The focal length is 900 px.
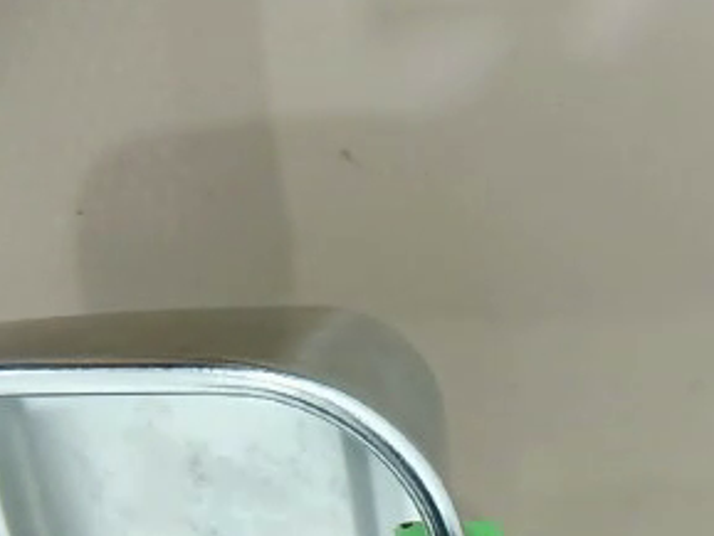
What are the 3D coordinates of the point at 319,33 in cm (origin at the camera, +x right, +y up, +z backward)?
(-1.1, 6.5, -24.4)

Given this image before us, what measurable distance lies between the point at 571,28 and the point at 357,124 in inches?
2.51

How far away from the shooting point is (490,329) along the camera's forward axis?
25.2 cm

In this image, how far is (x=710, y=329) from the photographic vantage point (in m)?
0.24

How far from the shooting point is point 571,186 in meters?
0.24

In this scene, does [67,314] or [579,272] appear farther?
[67,314]

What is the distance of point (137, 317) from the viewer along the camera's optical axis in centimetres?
26.9

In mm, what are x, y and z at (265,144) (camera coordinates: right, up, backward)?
(-26, 35, -253)

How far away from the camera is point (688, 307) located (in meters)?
0.24

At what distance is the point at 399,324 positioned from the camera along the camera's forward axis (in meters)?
0.26

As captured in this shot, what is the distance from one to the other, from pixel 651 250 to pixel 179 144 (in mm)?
138

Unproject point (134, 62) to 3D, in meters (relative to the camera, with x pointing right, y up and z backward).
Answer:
(-0.066, 0.061, -0.255)

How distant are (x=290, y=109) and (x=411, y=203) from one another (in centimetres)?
4.3

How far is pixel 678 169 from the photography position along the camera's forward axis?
0.23 meters

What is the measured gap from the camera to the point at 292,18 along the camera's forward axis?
0.24 metres

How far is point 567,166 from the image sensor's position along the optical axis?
238 millimetres

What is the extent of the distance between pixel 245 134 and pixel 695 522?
17.7cm

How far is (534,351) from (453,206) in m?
0.05
